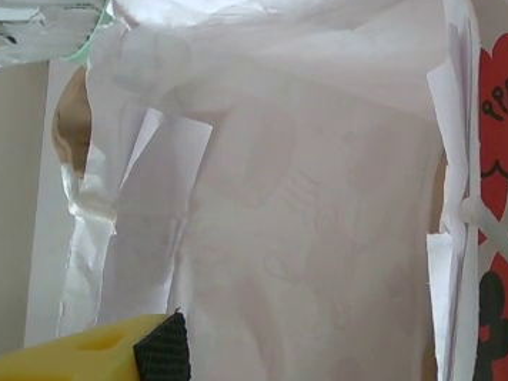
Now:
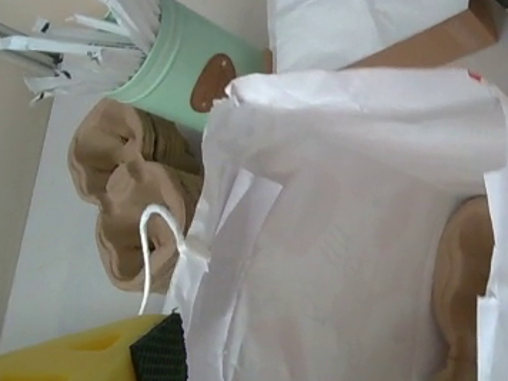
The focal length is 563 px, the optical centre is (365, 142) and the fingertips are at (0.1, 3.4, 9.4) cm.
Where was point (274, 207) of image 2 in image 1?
[209, 153]
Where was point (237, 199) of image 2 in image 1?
[143, 144]
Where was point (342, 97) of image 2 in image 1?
out of view
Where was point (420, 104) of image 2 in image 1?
out of view
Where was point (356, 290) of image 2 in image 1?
[333, 241]
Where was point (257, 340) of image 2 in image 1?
[208, 308]
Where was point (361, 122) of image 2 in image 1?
[288, 33]
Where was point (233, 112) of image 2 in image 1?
[125, 38]
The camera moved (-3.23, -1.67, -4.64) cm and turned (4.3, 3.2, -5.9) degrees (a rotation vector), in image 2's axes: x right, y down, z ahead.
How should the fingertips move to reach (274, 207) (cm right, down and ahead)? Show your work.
Match in image 1: (209, 153)
Lens distortion: small
With the camera's turn undone = (209, 153) rotated by (-4.3, -3.2, 5.9) degrees = (172, 178)
Disparity in x = 172 - 274 = -102 px
Pixels from centre = 172 - 365 = -193 px
Depth = (focal length · move right - pixels from centre · move ahead) / disparity = (563 · (-3.23) - (-193) · (-4.64)) / (-102) = (-1818.49 - 895.52) / (-102) = -2714.01 / (-102) = 26.6 cm
Right of the camera = (x - centre x) · depth / focal length = (274 - 365) · 26.6 / 563 = -4.3 cm
Down from the camera = (y - centre y) · depth / focal length = (207 - 142) · 26.6 / 563 = 3.1 cm
From the fingertips = (right, down, depth) - fingertips = (-4.3, 3.1, 26.6) - (0.1, 3.4, 9.4) = (-4.4, -0.3, 17.2) cm
Is that point where the fingertips would close? no
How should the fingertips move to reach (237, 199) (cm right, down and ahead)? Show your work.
Match in image 1: (143, 144)
Lens distortion: small
With the camera's turn undone = (143, 144) rotated by (-4.3, -3.2, 5.9) degrees = (104, 162)
Disparity in x = 104 - 237 = -133 px
Pixels from centre = 104 - 365 = -261 px
Depth = (focal length · move right - pixels from centre · move ahead) / disparity = (563 · (-3.23) - (-261) · (-4.64)) / (-133) = (-1818.49 - 1211.04) / (-133) = -3029.53 / (-133) = 22.8 cm
Right of the camera = (x - centre x) · depth / focal length = (237 - 365) · 22.8 / 563 = -5.2 cm
Down from the camera = (y - centre y) · depth / focal length = (199 - 142) · 22.8 / 563 = 2.3 cm
From the fingertips = (right, down, depth) - fingertips = (-5.2, 2.3, 22.8) - (0.1, 3.4, 9.4) = (-5.3, -1.1, 13.4) cm
Is that point where the fingertips would close? no
